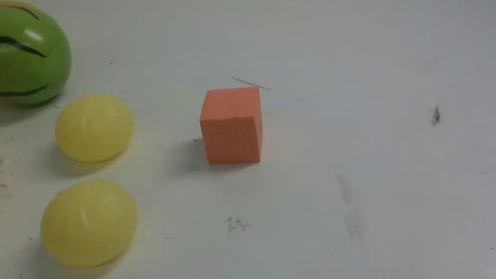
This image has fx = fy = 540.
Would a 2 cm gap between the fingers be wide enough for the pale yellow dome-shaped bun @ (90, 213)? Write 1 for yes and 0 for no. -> 0
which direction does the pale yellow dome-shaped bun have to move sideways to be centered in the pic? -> right
